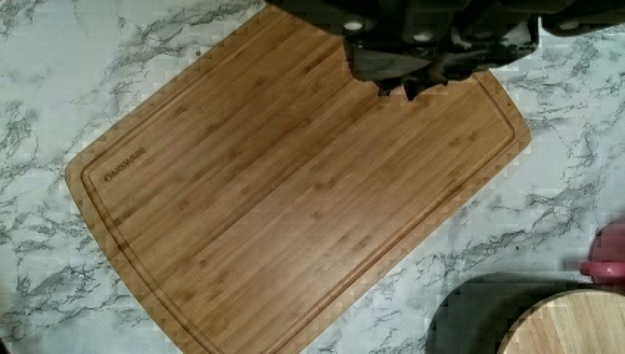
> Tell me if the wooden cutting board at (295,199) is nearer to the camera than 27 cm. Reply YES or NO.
NO
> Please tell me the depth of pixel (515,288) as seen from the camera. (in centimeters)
Approximately 36.2 cm
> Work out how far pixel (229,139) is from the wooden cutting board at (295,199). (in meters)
Approximately 0.093 m
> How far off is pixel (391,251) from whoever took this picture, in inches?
Approximately 17.6 in
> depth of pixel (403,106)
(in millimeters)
Approximately 475 mm
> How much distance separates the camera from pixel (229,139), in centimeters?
Approximately 47.0 cm
